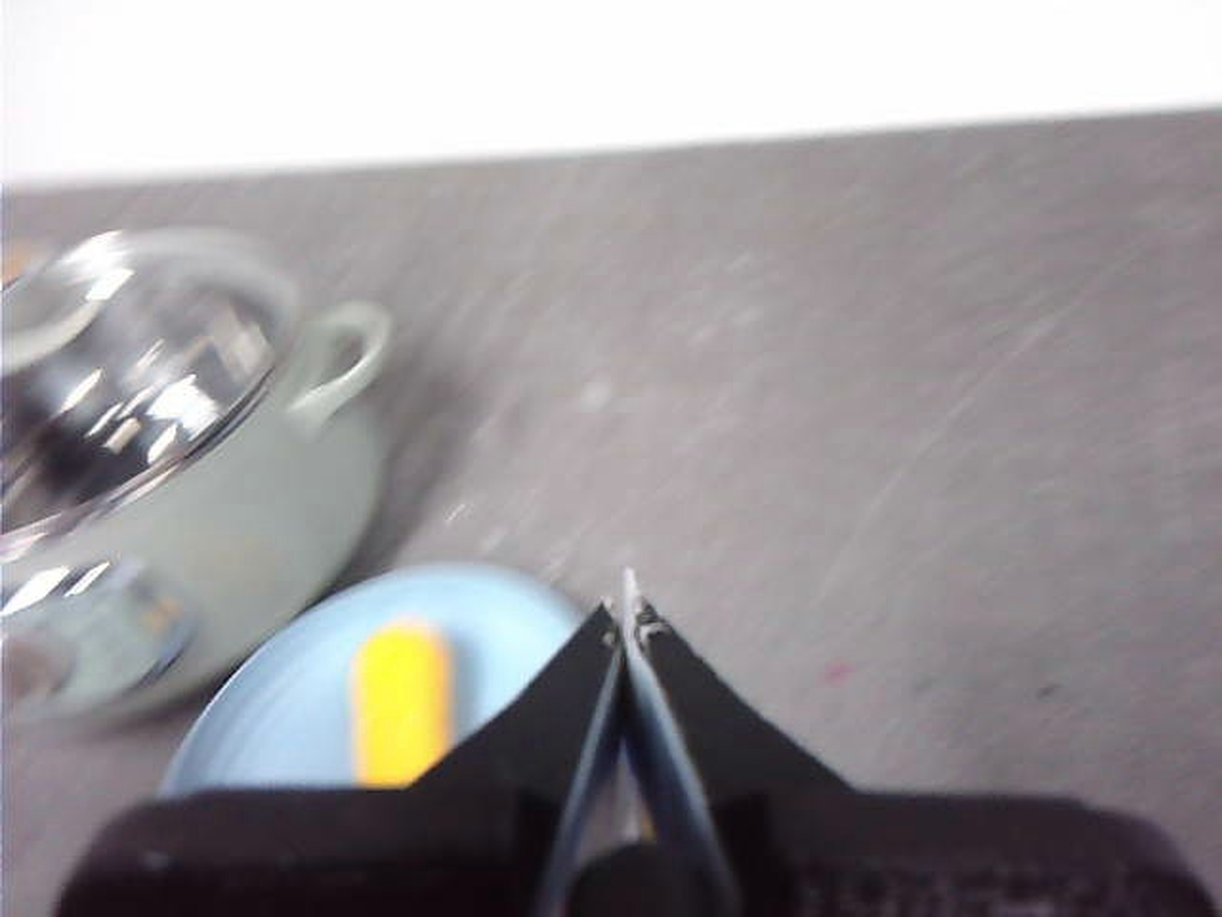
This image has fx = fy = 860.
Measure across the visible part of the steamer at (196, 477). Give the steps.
Real span ≈ 25.3 cm
Edge pixels: (196, 228), (196, 688)
Span in pixels = 688 − 228 = 460 px
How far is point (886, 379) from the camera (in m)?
0.521
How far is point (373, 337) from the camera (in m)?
0.430
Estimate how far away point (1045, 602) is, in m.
0.400
